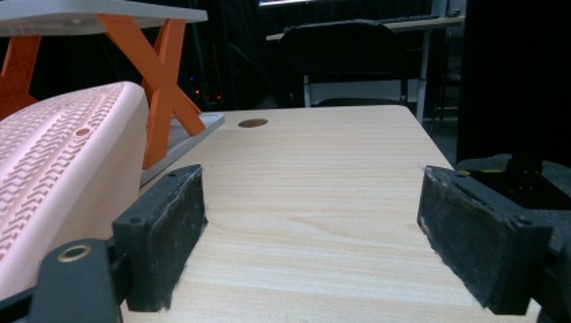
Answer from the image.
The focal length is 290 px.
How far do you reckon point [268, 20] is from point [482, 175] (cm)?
The Euclidean distance from point [268, 20] to point [482, 175] measures 158.6 cm.
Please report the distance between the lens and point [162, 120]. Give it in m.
From the lens, point [162, 120] is about 0.329 m away.
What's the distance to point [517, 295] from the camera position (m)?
Point [517, 295] has a depth from the camera of 0.065 m.
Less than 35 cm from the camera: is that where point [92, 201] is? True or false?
true
